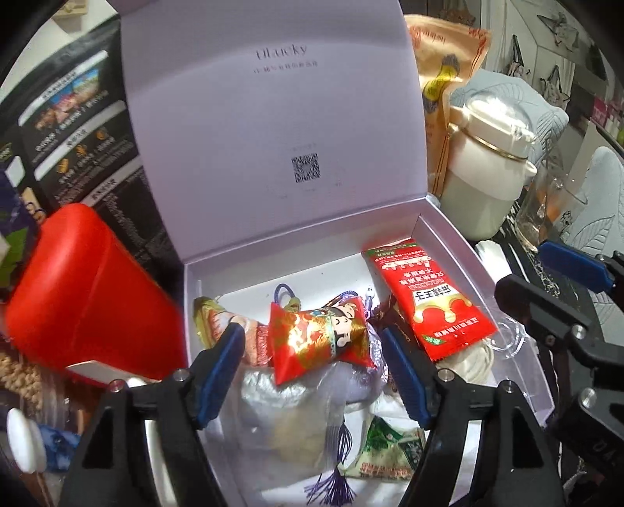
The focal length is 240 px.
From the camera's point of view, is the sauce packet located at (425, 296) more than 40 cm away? no
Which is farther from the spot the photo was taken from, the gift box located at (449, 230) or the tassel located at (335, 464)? The gift box is farther.
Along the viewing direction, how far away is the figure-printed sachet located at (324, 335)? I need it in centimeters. Close to 12.2 cm.
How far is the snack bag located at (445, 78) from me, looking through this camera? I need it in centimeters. About 13.3 cm.
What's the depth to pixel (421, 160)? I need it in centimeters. I'd estimate 17.9 cm.
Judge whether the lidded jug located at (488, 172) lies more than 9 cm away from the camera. yes
